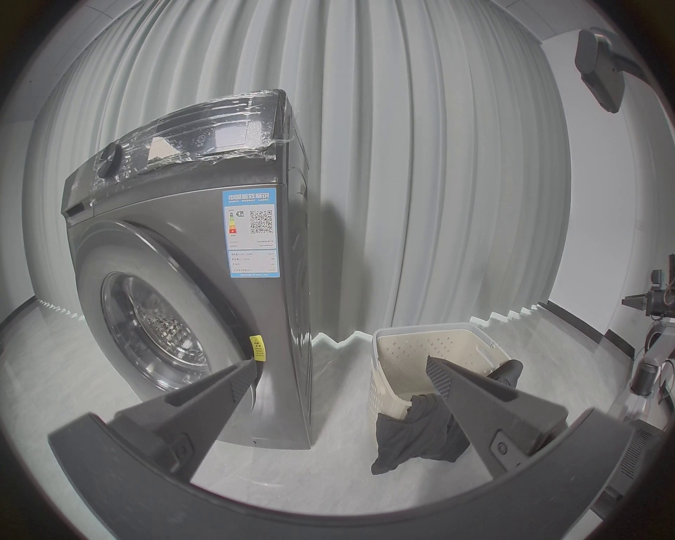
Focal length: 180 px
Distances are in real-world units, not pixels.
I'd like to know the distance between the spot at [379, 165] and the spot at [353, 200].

21.4 cm

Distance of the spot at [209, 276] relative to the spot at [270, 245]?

10.1 cm

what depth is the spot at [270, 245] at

21.4 cm

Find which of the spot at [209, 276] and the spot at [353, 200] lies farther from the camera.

the spot at [353, 200]

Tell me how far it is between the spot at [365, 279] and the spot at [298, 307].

62.0 cm

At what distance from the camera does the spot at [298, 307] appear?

32.0 cm

